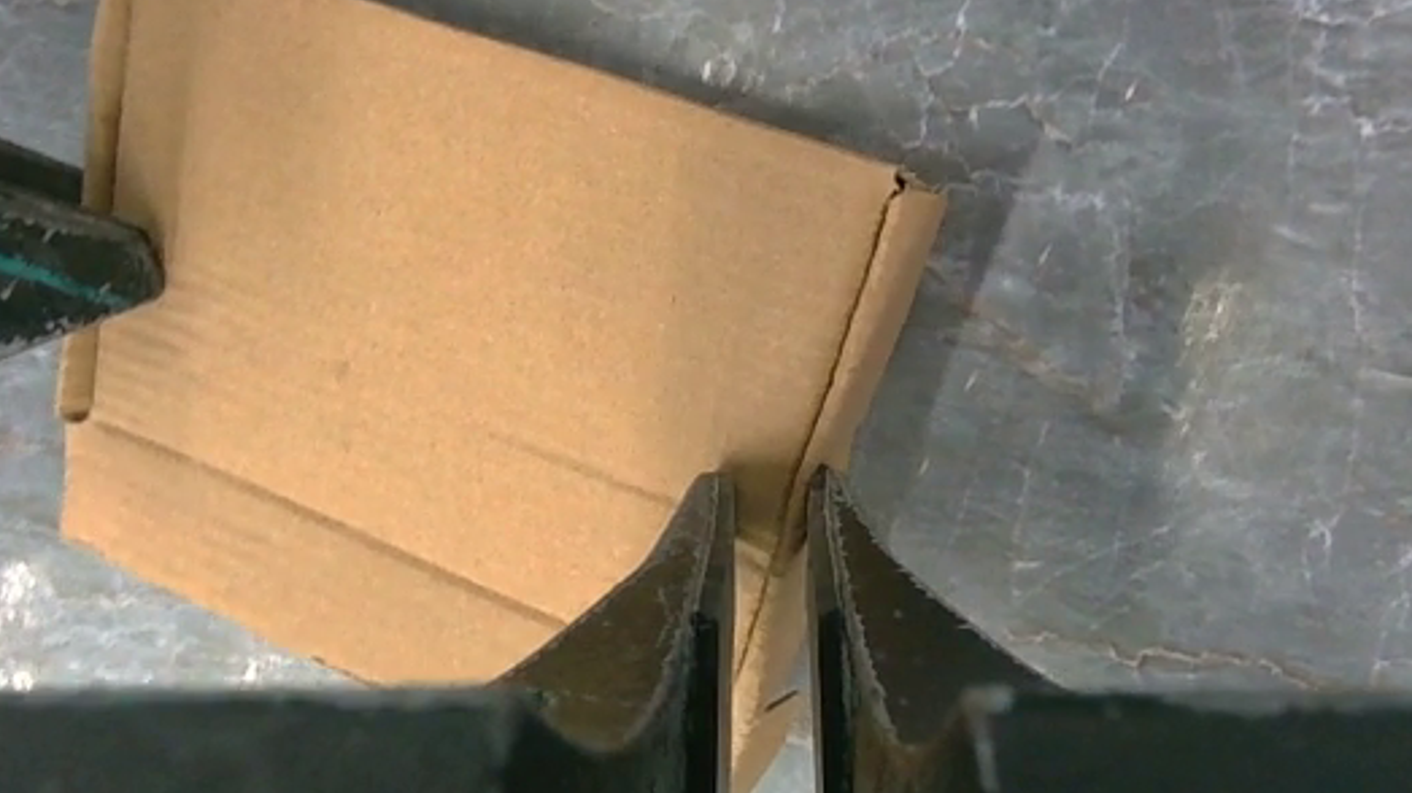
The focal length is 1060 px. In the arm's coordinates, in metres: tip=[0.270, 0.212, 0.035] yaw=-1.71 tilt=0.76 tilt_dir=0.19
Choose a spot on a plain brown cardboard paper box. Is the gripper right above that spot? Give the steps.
Plain brown cardboard paper box: at (495, 287)
Where the gripper would land: (765, 497)
Offset right in the image ≈ -0.040 m
Offset up in the image ≈ 0.029 m
Image right, in the arm's axes = (cos(yaw), sin(yaw)) = (cos(-1.71), sin(-1.71)) = (-0.139, -0.990)
Image up, in the arm's axes = (-sin(yaw), cos(yaw)) = (0.990, -0.139)
Move = offset right * image right + offset up * image up = -0.040 * (-0.139, -0.990) + 0.029 * (0.990, -0.139) = (0.034, 0.036) m
Target = tip + move = (0.270, 0.212) + (0.034, 0.036) = (0.304, 0.248) m
Length of the move = sqrt(0.034^2 + 0.036^2) = 0.050 m
Lined up (within 0.02 m)? 0.050 >= 0.02, so no
